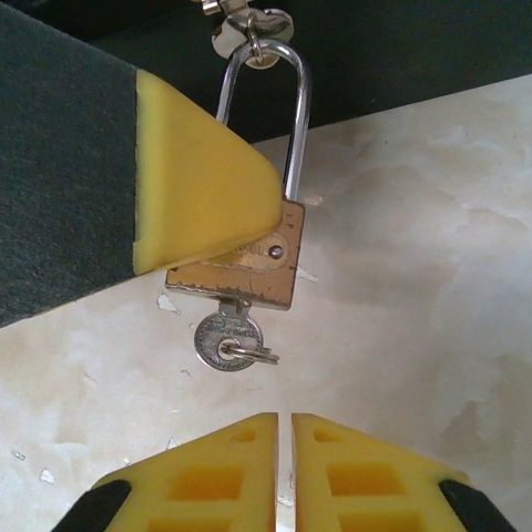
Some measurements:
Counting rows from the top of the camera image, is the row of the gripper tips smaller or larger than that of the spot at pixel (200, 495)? smaller
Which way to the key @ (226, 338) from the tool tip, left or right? left
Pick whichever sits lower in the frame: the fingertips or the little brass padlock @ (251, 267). the fingertips
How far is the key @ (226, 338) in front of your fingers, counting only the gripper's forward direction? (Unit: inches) 0.7
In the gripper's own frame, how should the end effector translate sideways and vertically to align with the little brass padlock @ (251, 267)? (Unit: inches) left by 0.3; up by 1.2
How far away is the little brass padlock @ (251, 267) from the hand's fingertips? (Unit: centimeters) 3.7
